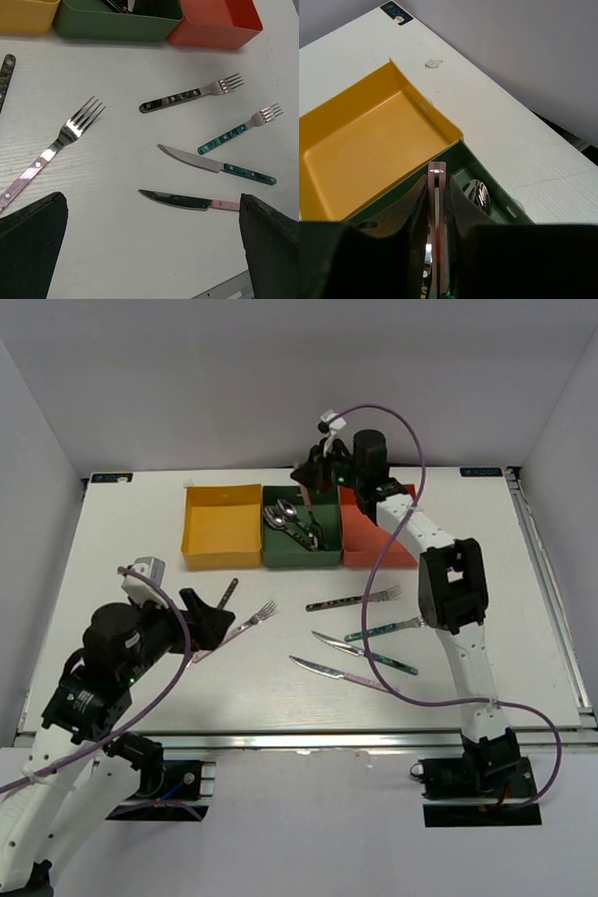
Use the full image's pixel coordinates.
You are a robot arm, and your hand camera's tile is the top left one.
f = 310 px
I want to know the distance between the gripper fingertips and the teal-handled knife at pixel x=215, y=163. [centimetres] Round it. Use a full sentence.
The distance separating the teal-handled knife at pixel x=215, y=163 from the fingertips is 35 centimetres.
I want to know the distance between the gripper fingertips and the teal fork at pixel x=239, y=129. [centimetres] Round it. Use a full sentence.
The distance separating the teal fork at pixel x=239, y=129 from the fingertips is 41 centimetres.
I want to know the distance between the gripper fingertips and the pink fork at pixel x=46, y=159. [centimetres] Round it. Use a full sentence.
The distance separating the pink fork at pixel x=46, y=159 from the fingertips is 25 centimetres.
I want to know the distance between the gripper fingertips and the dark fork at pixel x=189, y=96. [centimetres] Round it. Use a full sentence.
The distance separating the dark fork at pixel x=189, y=96 from the fingertips is 37 centimetres.
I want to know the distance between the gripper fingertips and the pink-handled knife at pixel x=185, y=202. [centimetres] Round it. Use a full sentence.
The distance separating the pink-handled knife at pixel x=185, y=202 from the fingertips is 30 centimetres.
